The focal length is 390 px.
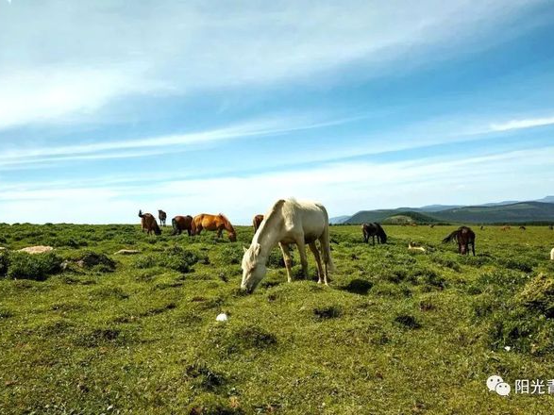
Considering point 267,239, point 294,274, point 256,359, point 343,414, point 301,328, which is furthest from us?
point 294,274

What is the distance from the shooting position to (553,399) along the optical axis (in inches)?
258

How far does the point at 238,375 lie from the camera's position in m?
7.53

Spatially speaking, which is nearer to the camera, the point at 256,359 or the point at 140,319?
the point at 256,359

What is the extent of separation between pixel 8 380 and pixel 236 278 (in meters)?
9.88

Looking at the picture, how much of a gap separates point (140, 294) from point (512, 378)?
11.6m

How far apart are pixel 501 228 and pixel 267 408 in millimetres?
77357

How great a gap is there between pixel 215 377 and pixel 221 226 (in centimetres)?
2828

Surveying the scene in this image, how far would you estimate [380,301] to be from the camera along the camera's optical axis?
12.1m

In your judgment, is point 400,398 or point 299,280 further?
point 299,280

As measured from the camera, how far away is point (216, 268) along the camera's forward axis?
62.9 ft

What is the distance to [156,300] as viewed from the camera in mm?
13349

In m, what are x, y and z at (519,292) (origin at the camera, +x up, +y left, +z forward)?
(-2.26, -6.39, 10.03)

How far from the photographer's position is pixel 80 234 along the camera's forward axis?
3201 centimetres

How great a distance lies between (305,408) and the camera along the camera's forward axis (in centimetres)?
647

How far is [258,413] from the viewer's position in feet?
21.0

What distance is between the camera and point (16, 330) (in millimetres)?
9770

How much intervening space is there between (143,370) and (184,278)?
845 centimetres

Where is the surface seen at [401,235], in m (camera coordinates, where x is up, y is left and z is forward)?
(-4.03, -17.91, 55.09)

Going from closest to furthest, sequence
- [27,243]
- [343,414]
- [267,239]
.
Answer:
[343,414]
[267,239]
[27,243]

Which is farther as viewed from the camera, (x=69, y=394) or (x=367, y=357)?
(x=367, y=357)

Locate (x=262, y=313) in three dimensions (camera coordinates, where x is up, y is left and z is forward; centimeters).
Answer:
(-310, 41, 1128)

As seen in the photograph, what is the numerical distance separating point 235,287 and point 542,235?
58.9 m
